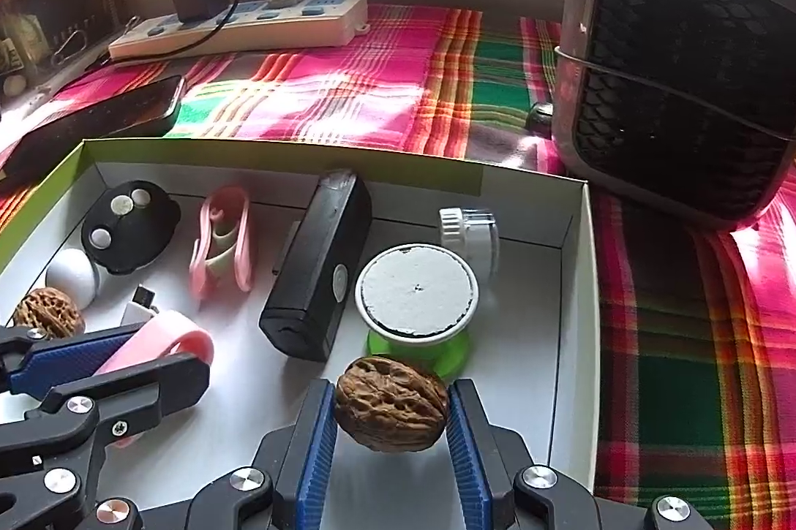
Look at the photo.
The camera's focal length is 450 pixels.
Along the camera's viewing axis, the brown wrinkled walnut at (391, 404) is 10.6 centimetres out.
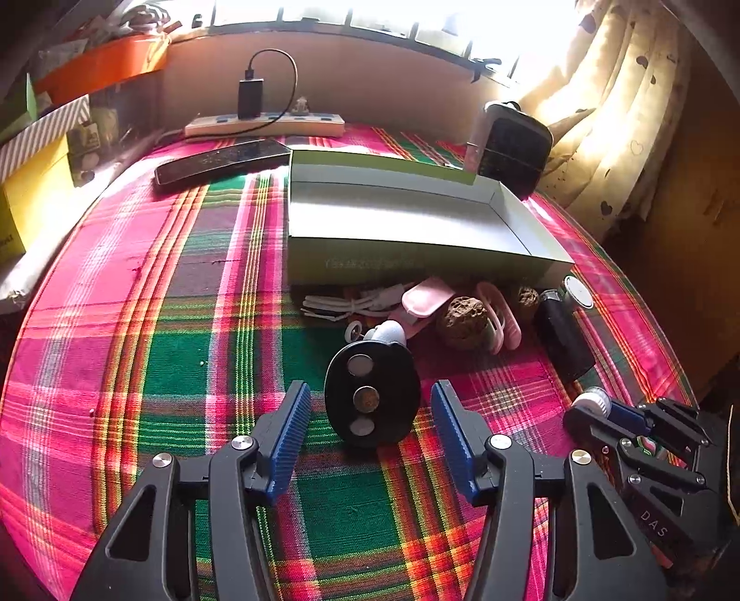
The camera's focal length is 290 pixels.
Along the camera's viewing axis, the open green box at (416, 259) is 16.7 centimetres out.
